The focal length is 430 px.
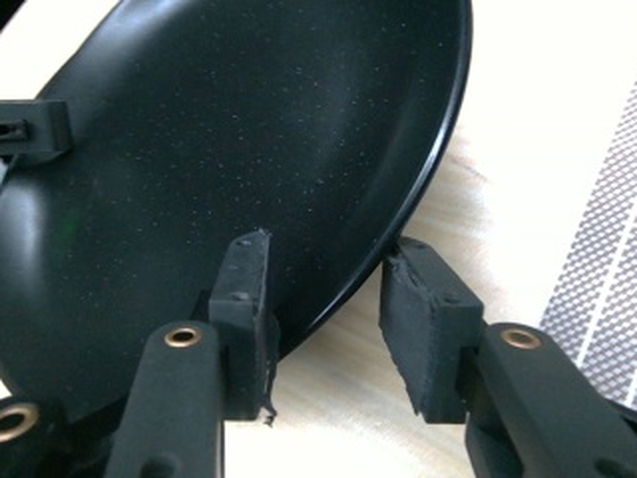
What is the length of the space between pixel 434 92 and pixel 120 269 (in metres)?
0.139

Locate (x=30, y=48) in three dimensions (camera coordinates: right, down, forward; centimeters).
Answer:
(-25.0, -16.6, 35.7)

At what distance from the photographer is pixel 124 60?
0.211 m

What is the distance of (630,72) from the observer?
0.517 feet

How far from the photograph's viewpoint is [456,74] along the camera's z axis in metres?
0.092

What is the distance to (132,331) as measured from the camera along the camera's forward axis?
15.8 cm

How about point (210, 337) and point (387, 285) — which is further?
point (387, 285)

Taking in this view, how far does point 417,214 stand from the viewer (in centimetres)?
16.4

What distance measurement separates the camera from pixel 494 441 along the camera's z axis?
0.067 m

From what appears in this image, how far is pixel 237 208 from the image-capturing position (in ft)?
0.533

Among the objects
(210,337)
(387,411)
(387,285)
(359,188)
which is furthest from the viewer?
(387,411)

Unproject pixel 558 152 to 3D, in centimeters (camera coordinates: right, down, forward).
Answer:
(8.3, -3.0, 15.5)

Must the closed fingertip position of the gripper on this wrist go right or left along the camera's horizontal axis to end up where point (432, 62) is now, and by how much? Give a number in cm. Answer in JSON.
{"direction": "right", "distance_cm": 2.5}

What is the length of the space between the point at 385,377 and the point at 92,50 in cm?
21.1

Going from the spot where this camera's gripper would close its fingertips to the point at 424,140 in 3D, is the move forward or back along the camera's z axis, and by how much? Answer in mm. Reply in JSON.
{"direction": "back", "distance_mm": 20}

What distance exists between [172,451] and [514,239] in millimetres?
131

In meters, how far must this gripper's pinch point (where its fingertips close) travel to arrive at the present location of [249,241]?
0.024

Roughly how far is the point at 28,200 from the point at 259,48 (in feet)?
0.435

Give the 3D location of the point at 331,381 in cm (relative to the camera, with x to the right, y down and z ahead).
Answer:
(0.4, 4.9, 14.9)

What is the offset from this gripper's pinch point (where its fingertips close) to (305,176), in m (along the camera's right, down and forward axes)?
(-0.006, -0.028, 0.035)

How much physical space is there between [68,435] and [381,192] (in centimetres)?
7.6

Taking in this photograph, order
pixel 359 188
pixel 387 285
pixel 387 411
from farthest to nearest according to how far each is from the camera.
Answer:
pixel 387 411 > pixel 359 188 > pixel 387 285

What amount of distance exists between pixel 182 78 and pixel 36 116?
0.069 meters

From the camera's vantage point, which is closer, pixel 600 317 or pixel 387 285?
pixel 387 285

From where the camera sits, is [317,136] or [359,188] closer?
[359,188]

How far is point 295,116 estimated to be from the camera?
163 millimetres

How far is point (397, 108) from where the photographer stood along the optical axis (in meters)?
0.114
